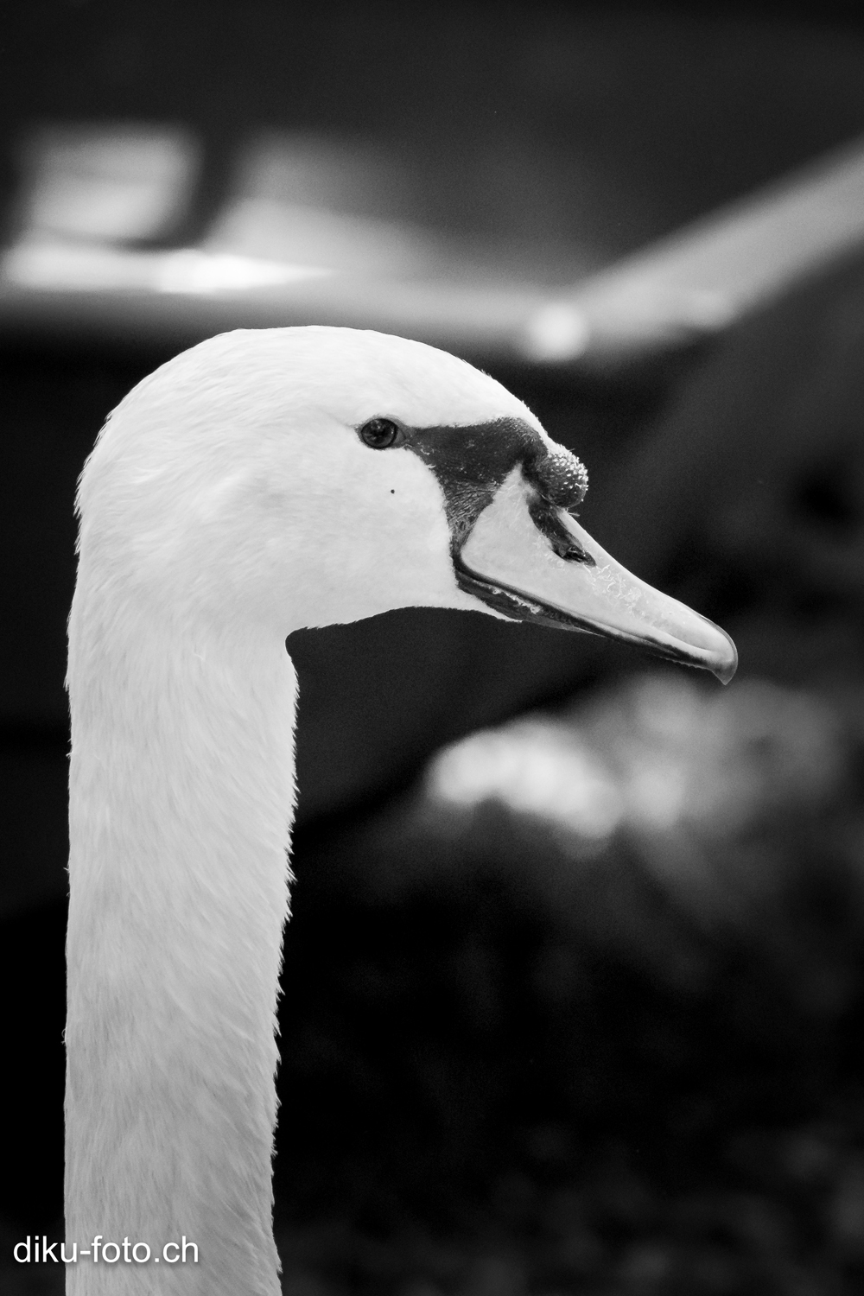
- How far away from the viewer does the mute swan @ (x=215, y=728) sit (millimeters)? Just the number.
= 584
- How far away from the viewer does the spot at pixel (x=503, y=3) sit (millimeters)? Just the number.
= 713
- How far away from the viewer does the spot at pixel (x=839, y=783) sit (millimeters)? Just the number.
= 742
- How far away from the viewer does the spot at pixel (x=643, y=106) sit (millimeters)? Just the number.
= 715
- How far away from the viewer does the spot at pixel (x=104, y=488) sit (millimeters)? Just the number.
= 574
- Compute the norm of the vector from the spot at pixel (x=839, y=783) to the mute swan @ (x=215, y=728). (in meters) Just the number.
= 0.260
